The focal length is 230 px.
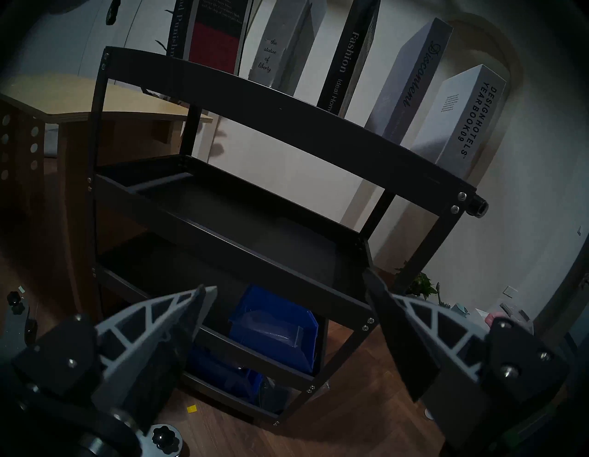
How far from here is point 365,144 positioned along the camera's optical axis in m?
0.285

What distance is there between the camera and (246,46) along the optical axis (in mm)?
1594

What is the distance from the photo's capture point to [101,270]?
0.511 metres

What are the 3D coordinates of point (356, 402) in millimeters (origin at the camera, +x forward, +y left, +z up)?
(856, -274, -731)

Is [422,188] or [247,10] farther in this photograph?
[247,10]

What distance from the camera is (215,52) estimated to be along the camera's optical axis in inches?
15.56

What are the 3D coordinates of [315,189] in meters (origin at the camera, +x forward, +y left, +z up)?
(1.724, -0.186, 0.309)

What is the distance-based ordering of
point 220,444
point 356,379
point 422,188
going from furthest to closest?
point 356,379 > point 220,444 > point 422,188

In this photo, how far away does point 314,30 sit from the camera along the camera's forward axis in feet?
1.192

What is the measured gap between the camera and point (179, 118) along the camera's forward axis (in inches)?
24.85

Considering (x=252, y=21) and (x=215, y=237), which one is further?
(x=252, y=21)

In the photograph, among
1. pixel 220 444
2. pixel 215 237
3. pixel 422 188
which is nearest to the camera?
pixel 422 188

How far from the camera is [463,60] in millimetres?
1328

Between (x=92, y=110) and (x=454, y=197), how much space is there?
63.9cm

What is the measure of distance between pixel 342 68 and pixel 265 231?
0.408 metres

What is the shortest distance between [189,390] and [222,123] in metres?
1.890

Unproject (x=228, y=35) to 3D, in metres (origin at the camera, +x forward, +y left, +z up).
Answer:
(0.397, 0.128, 0.397)

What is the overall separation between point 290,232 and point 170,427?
63.3 centimetres

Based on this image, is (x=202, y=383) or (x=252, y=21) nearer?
(x=202, y=383)

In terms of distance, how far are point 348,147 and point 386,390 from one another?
1154mm

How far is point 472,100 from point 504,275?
217.2 cm

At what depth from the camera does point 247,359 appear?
49.9 centimetres

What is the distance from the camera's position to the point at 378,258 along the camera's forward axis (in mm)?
2027
